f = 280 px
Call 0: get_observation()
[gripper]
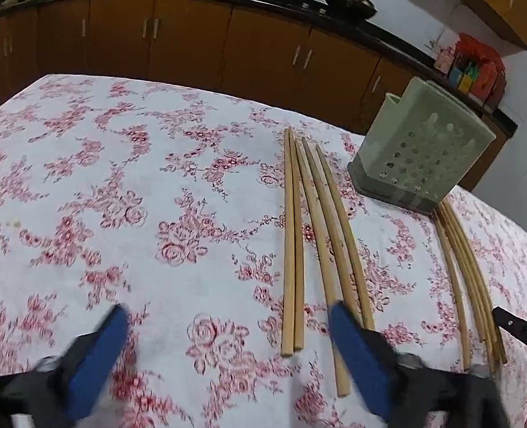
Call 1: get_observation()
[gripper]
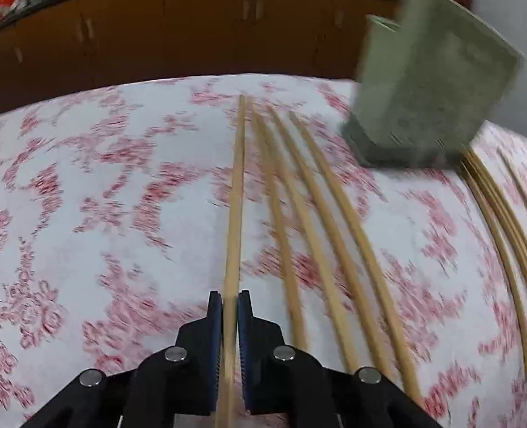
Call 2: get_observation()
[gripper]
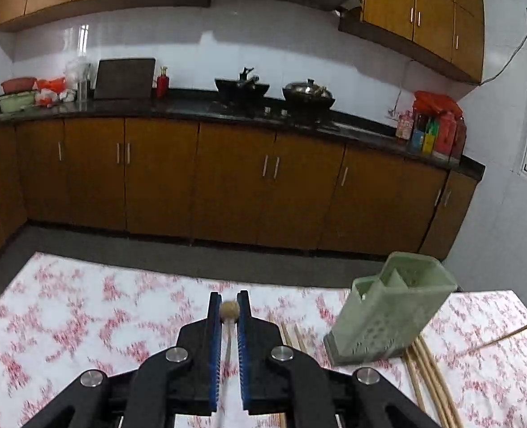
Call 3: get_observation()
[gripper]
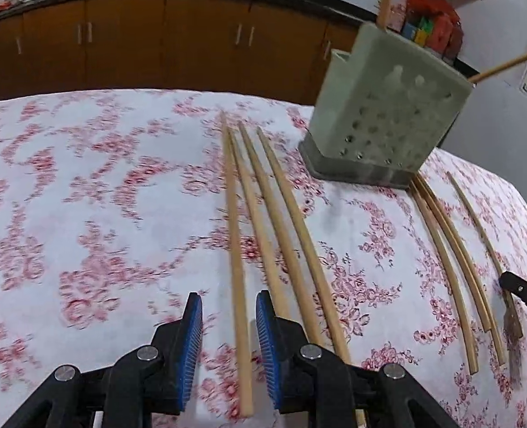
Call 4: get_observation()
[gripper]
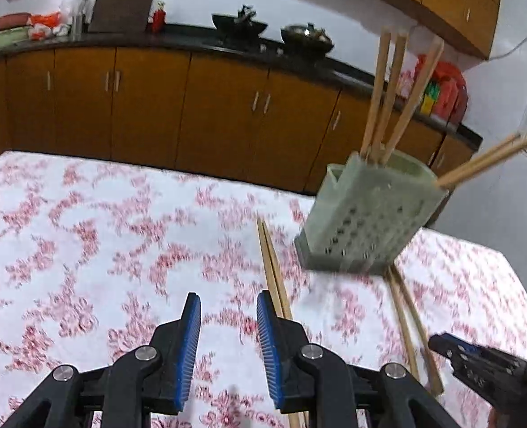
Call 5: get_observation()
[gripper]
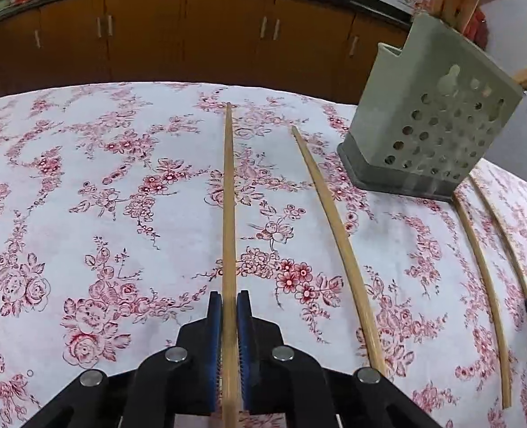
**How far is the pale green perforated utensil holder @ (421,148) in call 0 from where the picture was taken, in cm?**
~24.4 centimetres

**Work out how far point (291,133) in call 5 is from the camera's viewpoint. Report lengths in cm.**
~23.6 centimetres

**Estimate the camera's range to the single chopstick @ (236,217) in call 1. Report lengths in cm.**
~15.3 centimetres

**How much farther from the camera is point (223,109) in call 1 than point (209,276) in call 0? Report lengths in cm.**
5.3 centimetres

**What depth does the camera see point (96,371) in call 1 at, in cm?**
~5.9 centimetres

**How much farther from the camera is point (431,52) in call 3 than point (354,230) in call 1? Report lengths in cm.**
120.4 centimetres

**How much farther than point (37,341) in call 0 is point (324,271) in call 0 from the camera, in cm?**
~9.7 centimetres

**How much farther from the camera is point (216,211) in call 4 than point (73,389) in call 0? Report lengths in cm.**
27.9 centimetres

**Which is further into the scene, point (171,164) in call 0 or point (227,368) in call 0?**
point (171,164) in call 0

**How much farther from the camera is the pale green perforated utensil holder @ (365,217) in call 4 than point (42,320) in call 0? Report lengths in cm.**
15.2 centimetres

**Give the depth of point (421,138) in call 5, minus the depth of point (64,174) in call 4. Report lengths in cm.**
-12.8 centimetres

